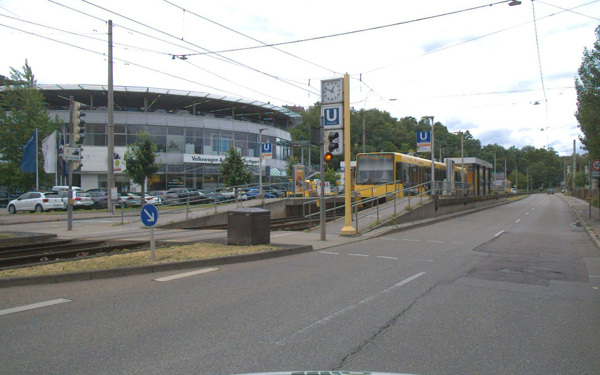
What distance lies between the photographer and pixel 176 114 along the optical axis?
206 feet

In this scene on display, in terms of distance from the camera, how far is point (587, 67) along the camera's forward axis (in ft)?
88.6

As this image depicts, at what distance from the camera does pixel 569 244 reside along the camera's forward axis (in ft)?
49.8

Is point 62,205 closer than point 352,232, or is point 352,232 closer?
point 352,232

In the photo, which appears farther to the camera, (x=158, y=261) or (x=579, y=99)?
(x=579, y=99)

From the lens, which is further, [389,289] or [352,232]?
[352,232]

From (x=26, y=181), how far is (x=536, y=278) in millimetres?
53326

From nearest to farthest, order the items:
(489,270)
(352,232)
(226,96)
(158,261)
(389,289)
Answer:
(389,289) → (158,261) → (489,270) → (352,232) → (226,96)

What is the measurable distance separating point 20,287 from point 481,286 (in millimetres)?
6789

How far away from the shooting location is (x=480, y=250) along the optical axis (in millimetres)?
12648

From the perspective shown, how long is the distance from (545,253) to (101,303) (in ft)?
34.8

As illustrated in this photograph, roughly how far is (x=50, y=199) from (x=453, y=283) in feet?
107

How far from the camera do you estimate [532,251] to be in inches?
511

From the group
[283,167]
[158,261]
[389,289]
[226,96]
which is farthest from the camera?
[283,167]

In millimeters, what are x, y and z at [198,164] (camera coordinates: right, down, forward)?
(-13457, -2438, 63584)

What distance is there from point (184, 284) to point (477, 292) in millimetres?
4339

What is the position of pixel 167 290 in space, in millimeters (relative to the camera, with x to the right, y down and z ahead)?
(-1946, 1431, 7140)

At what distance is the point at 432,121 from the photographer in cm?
2585

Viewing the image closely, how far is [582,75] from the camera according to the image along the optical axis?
1105 inches

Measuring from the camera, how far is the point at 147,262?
8.80m

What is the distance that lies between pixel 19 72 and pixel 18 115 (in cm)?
522

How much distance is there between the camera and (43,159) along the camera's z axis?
52.3 metres

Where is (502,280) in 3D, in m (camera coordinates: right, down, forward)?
(3.38, 1.55, 8.60)
